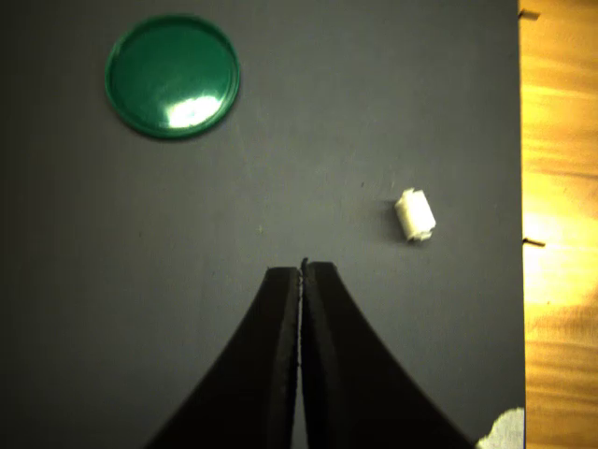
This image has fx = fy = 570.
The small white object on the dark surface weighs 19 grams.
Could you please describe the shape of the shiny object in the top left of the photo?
It is round, like a disc.

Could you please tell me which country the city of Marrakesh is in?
Morocco

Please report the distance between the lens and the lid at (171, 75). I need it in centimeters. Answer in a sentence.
From the lens, the lid at (171, 75) is about 39.1 cm away.

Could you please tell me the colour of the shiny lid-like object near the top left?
Dark green

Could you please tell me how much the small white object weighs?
19 grams

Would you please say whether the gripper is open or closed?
The gripper appears closed, with its two fingers nearly touching at the tips.

